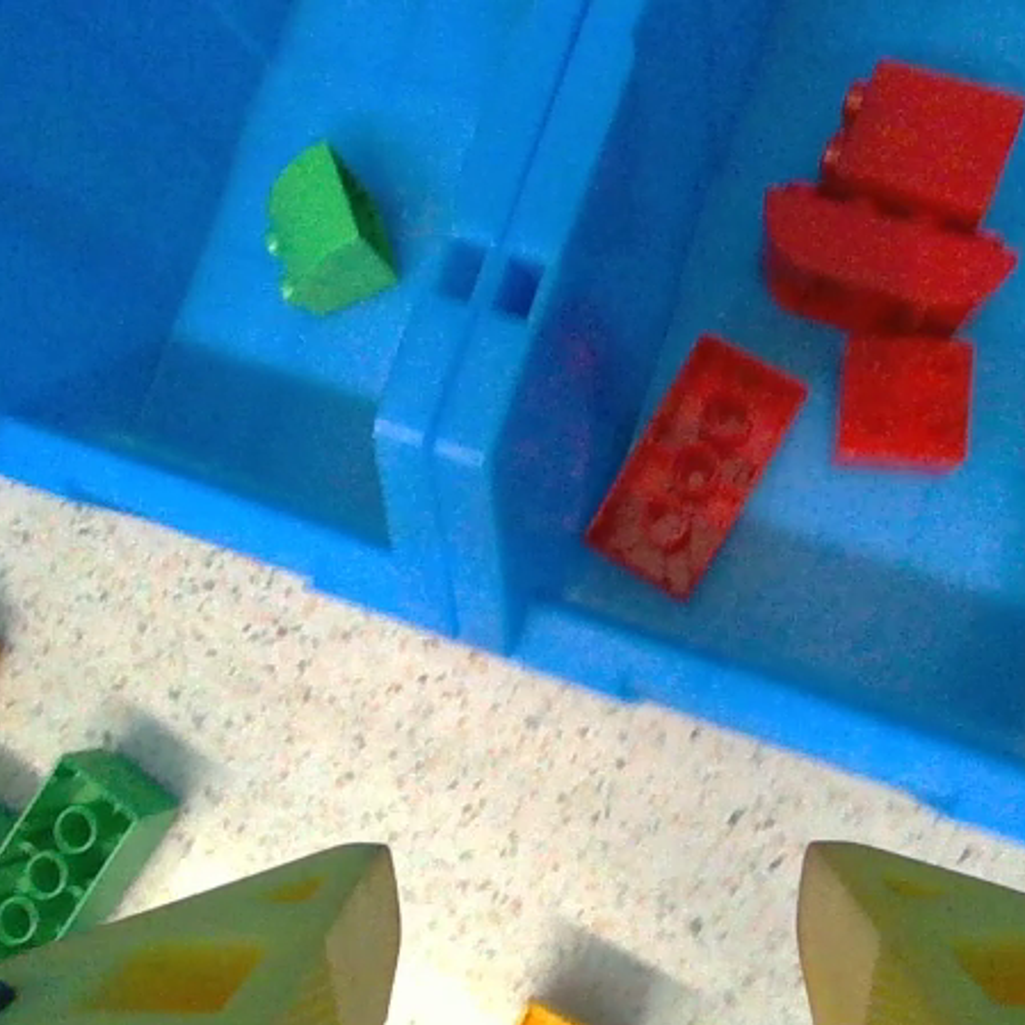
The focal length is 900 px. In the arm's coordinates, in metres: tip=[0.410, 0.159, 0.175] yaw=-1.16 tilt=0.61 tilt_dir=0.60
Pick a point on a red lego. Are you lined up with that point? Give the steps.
Red lego: pixel (708, 444)
Going straight down, the gripper lands at: (672, 757)
Gap right in the picture ≈ 0.013 m
Gap up in the picture ≈ 0.083 m
Picture right, in the arm's axes = (cos(yaw), sin(yaw)) = (cos(-1.16), sin(-1.16)) = (0.399, -0.917)
Picture up, in the arm's axes = (-sin(yaw), cos(yaw)) = (0.917, 0.399)
Move = gap right × picture right + gap up × picture up = 0.013 × (0.399, -0.917) + 0.083 × (0.917, 0.399) = (0.081, 0.021) m
Goal = tip + move = (0.410, 0.159) + (0.081, 0.021) = (0.491, 0.180) m
Distance to move = √(0.081² + 0.021²) = 0.084 m
Lined up (within 0.02 m)? 0.084 ≥ 0.02, so no
